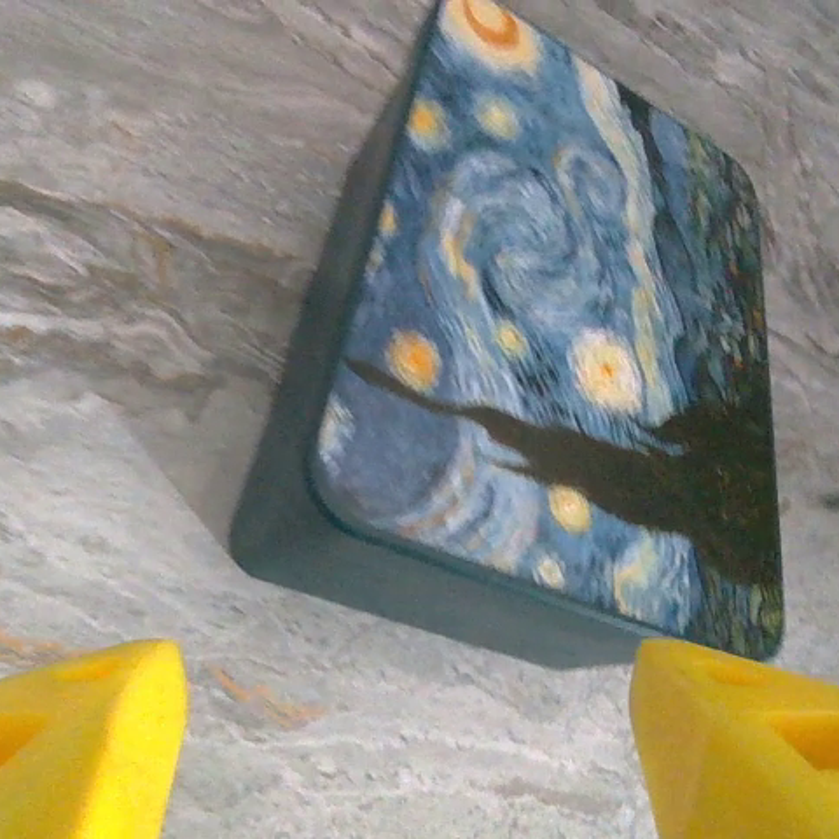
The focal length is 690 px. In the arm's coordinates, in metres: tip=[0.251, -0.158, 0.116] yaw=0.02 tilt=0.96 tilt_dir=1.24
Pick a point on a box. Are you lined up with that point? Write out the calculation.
Box: at (565, 350)
Where the gripper would land if lowered straight down: (235, 707)
Error right in the picture ≈ 0.055 m
Error up in the picture ≈ 0.079 m
Picture right, in the arm's axes = (cos(yaw), sin(yaw)) = (cos(0.02), sin(0.02)) = (1.000, 0.020)
Picture up, in the arm's axes = (-sin(yaw), cos(yaw)) = (-0.020, 1.000)
Move = error right × picture right + error up × picture up = 0.055 × (1.000, 0.020) + 0.079 × (-0.020, 1.000) = (0.053, 0.080) m
Goal = tip + move = (0.251, -0.158) + (0.053, 0.080) = (0.304, -0.078) m
Length of the move = √(0.053² + 0.080²) = 0.096 m
Lined up (within 0.02 m)? 0.096 ≥ 0.02, so no
